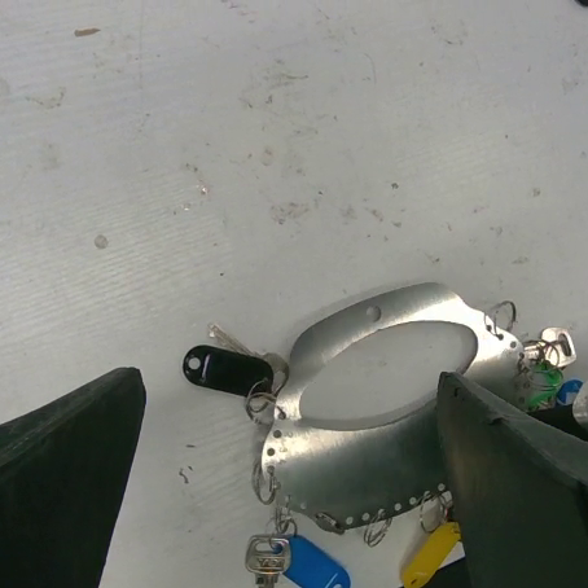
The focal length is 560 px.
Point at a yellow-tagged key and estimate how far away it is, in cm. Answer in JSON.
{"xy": [430, 556], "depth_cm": 32.3}
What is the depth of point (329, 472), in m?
0.32
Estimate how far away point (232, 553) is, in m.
0.30
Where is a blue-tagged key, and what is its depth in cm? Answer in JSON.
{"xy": [316, 573], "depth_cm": 30.9}
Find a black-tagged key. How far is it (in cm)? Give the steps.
Position in the image: (220, 369)
Endpoints: (184, 361), (272, 382)
Apparent span = √((272 - 184)² + (382 - 361)²) = 90 px
True span ≈ 4.9 cm
Distance from the camera = focal length × true span / apparent span = 560 × 4.9 / 90 = 30.5 cm
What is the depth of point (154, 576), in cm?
29.4
